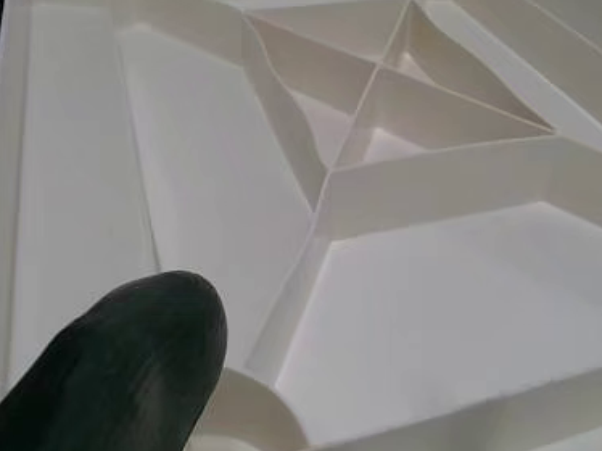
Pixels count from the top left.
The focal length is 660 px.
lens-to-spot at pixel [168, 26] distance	34.5 cm.
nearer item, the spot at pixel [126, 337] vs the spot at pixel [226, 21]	The spot at pixel [126, 337].
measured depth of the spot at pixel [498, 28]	37.1 cm.
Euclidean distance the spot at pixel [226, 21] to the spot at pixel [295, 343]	19.7 cm.
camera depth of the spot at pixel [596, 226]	23.0 cm.
